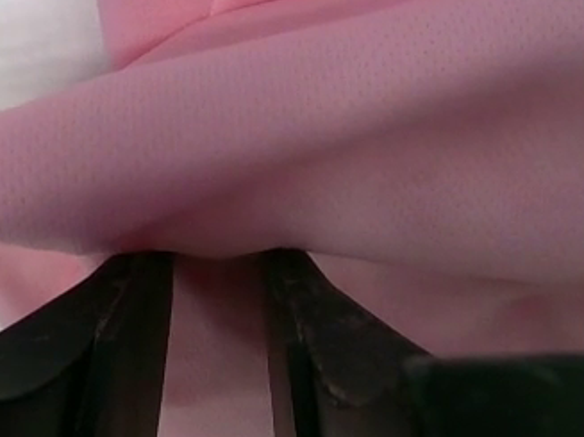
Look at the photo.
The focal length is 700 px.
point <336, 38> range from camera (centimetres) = 12
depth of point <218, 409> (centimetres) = 15
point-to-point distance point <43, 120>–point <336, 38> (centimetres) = 5
